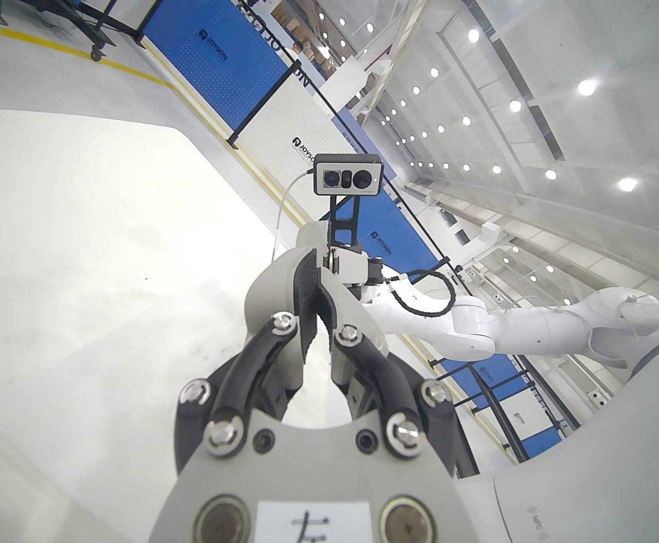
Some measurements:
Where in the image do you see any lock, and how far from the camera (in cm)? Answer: Not visible.
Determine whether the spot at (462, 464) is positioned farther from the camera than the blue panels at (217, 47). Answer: No.
